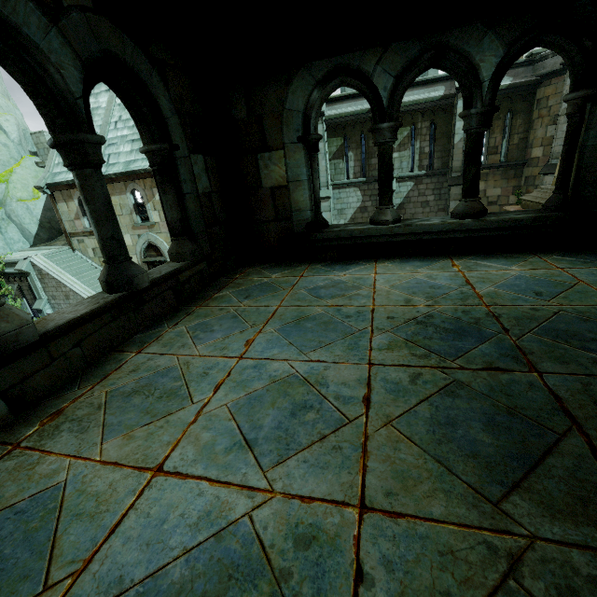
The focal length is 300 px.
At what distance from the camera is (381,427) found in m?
1.37

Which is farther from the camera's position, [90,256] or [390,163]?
[90,256]

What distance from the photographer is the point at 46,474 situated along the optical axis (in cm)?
134

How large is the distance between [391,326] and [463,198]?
235cm

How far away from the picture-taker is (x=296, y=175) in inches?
151

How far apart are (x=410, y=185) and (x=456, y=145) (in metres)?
2.87

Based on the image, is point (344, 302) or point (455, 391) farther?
point (344, 302)

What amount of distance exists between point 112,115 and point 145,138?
2001cm

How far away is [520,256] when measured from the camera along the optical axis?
334cm

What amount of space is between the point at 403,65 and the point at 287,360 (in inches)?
129

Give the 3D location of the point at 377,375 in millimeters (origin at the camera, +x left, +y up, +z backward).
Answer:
(-454, -443, -1718)

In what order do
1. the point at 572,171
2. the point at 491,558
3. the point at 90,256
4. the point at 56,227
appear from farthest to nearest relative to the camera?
the point at 56,227 → the point at 90,256 → the point at 572,171 → the point at 491,558

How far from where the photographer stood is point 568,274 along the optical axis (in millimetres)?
2734

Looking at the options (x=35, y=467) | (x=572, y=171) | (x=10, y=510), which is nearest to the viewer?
(x=10, y=510)

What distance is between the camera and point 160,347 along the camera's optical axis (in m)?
2.33

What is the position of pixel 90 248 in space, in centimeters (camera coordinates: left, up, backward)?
(1347, 322, -1928)

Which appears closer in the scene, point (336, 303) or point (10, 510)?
point (10, 510)

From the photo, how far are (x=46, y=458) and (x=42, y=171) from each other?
30.4m

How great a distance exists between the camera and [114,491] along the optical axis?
1226mm

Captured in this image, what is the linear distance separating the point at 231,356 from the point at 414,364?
1.20 meters

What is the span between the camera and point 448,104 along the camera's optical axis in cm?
1560

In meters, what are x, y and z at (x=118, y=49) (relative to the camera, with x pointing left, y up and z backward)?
(1.47, 2.03, -2.44)

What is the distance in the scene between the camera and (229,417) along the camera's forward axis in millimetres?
1541
